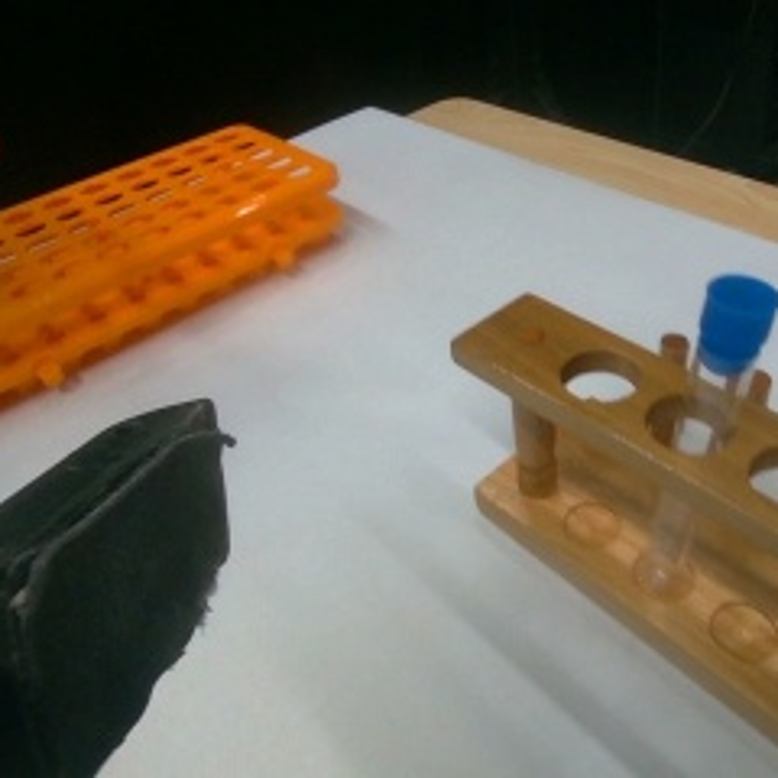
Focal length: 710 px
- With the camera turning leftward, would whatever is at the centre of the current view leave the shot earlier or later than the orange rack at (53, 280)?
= earlier
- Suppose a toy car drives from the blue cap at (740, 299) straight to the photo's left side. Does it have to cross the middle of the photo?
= yes
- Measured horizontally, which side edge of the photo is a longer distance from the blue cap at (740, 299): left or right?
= left
